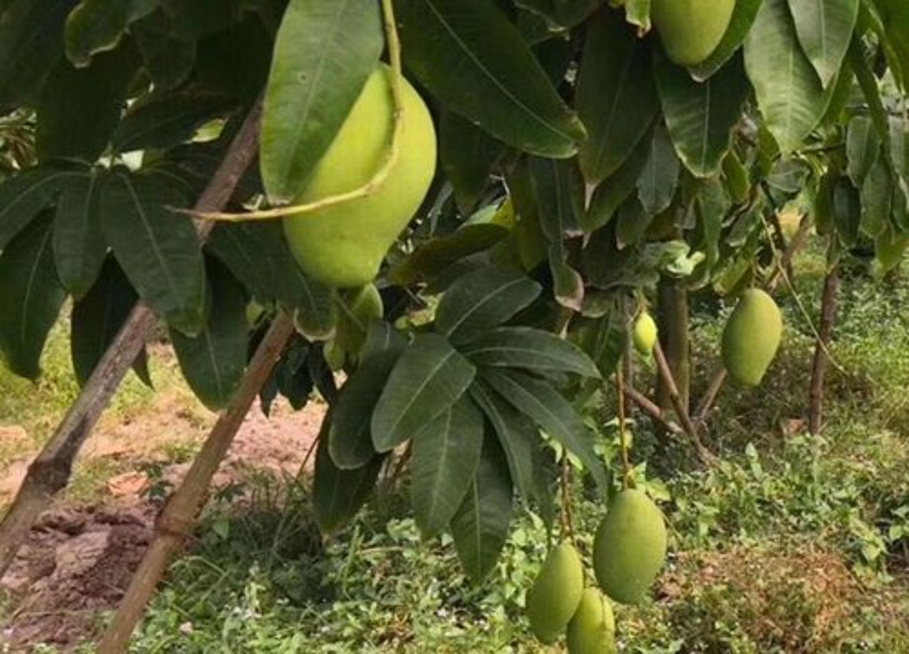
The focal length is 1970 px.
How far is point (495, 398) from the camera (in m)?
1.749
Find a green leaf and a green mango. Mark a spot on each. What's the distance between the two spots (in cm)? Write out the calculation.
Green leaf: at (613, 95), depth ≈ 152.3 cm
Green mango: at (353, 168), depth ≈ 119.5 cm
Difference across the image ≈ 20.2 cm
Depth difference = 152.3 − 119.5 = 32.8 cm
Straight-line distance = √(difference across the image² + depth difference²) = √(20.2² + 32.8²) = 38.5 cm
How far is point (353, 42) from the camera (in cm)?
117.4
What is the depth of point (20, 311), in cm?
150.0
